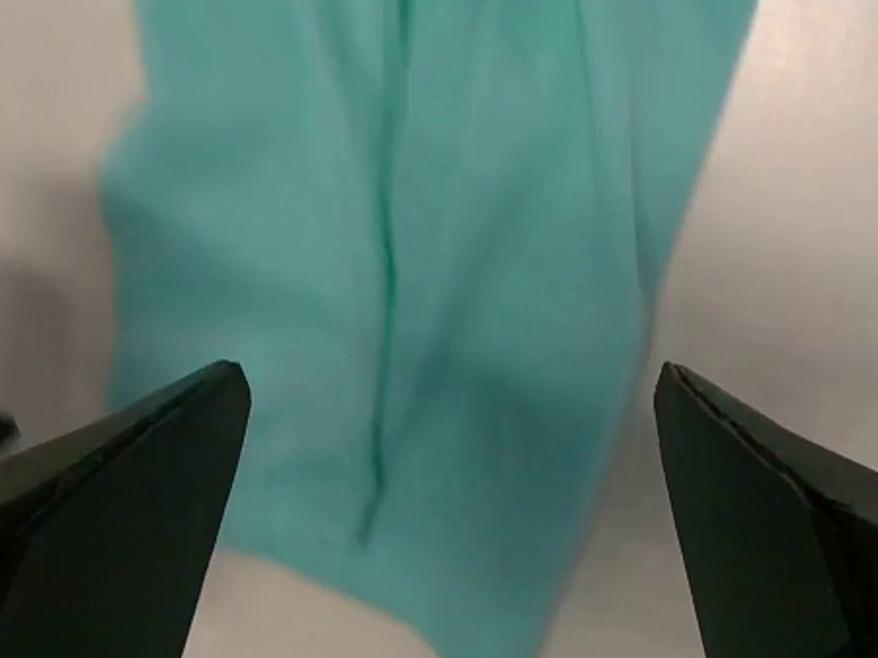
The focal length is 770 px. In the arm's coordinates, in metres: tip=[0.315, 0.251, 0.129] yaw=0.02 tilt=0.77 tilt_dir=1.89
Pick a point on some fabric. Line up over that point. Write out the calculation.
Fabric: at (439, 43)
Going straight down, the gripper lands at: (559, 298)
Error right in the image: about -0.040 m
Error up in the image: about 0.083 m
Image right, in the arm's axes = (cos(yaw), sin(yaw)) = (cos(0.02), sin(0.02)) = (1.000, 0.020)
Image up, in the arm's axes = (-sin(yaw), cos(yaw)) = (-0.020, 1.000)
Move = error right * image right + error up * image up = -0.040 * (1.000, 0.020) + 0.083 * (-0.020, 1.000) = (-0.042, 0.082) m
Target = tip + move = (0.315, 0.251) + (-0.042, 0.082) = (0.273, 0.333) m
Length of the move = sqrt((-0.042)^2 + 0.082^2) = 0.092 m
Lined up before the move (within 0.02 m)? 0.092 >= 0.02, so no
